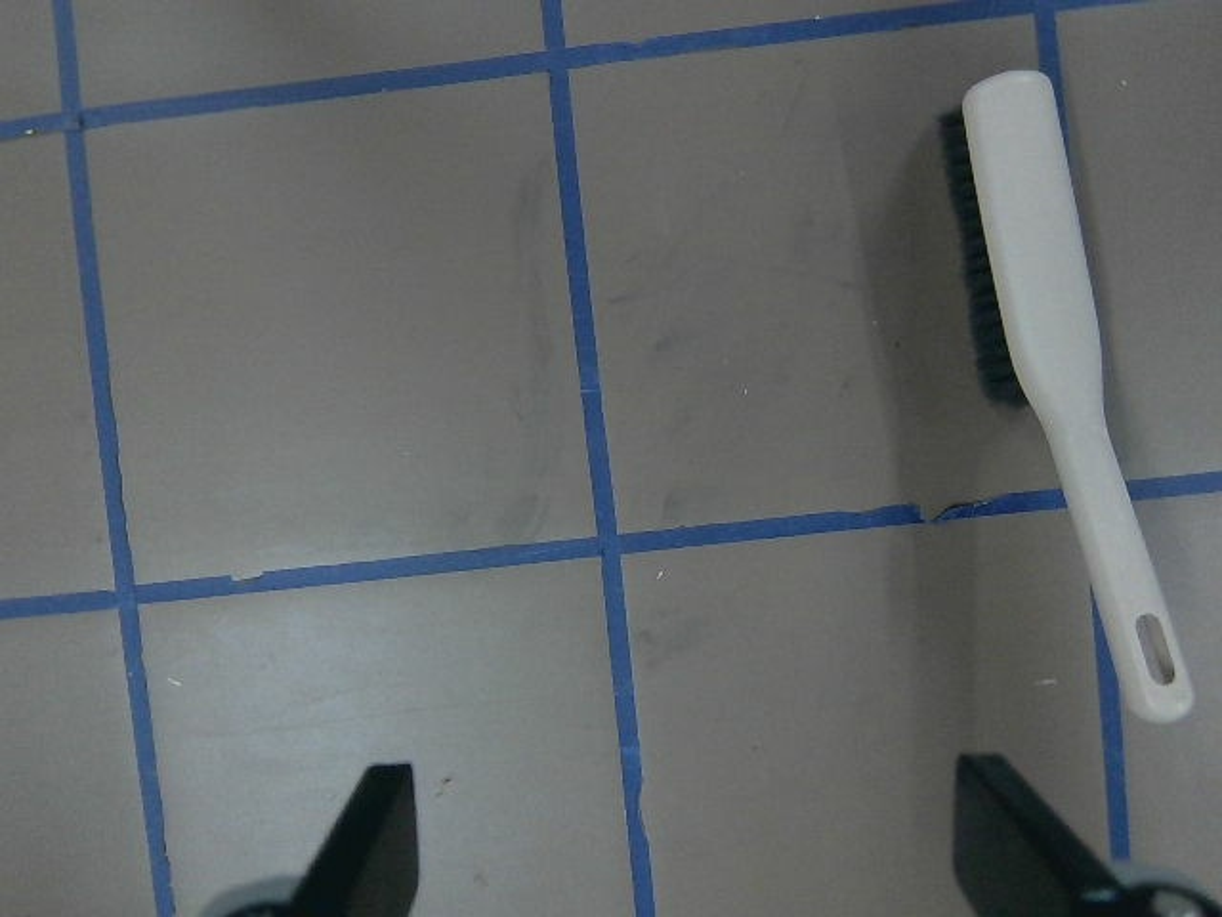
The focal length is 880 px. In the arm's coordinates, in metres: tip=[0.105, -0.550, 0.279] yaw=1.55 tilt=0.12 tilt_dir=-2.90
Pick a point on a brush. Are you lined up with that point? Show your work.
Brush: at (1007, 167)
Where the gripper would land: (661, 590)
Offset right in the picture ≈ 0.151 m
Offset up in the picture ≈ 0.186 m
Picture right, in the arm's axes = (cos(yaw), sin(yaw)) = (cos(1.55), sin(1.55)) = (0.021, 1.000)
Picture up, in the arm's axes = (-sin(yaw), cos(yaw)) = (-1.000, 0.021)
Move = offset right · picture right + offset up · picture up = 0.151 · (0.021, 1.000) + 0.186 · (-1.000, 0.021) = (-0.183, 0.155) m
Goal = tip + move = (0.105, -0.550) + (-0.183, 0.155) = (-0.078, -0.395) m
Distance to move = √((-0.183)² + 0.155²) = 0.240 m
Lined up (within 0.02 m)? 0.240 ≥ 0.02, so no
